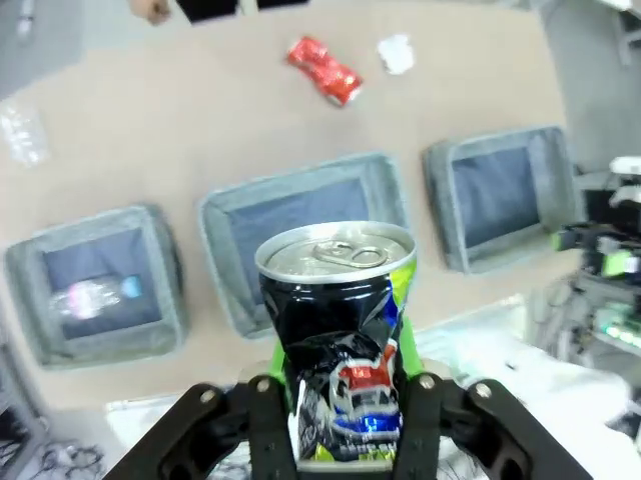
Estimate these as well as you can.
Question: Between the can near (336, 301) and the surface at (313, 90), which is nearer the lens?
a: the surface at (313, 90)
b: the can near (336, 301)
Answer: b

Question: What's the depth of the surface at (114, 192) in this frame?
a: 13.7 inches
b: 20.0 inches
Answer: b

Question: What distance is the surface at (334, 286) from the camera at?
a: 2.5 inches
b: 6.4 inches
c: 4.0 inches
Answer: c

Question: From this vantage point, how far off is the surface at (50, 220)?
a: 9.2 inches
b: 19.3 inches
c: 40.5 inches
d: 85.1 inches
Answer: b

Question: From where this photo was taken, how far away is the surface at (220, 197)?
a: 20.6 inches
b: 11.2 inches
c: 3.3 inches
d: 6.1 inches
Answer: a

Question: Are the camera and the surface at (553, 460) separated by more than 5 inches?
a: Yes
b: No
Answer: b

